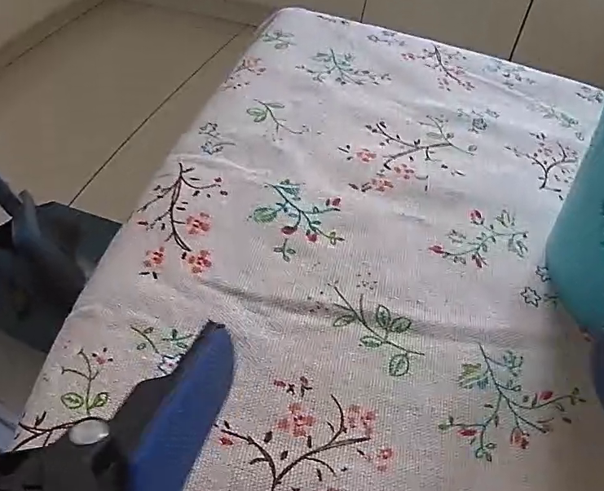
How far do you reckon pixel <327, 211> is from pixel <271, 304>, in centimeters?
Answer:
Approximately 5.4 cm.
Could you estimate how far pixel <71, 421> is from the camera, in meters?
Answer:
Approximately 0.139 m.
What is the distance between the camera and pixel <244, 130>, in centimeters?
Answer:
Approximately 24.2 cm.
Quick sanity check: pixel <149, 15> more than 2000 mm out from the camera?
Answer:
No.
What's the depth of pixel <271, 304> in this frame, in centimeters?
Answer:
Approximately 18.0 cm.
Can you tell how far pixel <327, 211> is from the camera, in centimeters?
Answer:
Approximately 21.4 cm.
